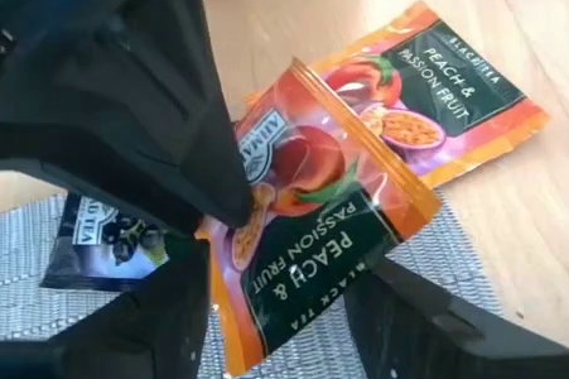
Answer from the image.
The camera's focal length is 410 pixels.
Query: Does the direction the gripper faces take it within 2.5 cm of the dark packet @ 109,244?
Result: no
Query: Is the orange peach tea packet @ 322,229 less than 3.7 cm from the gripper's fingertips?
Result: yes
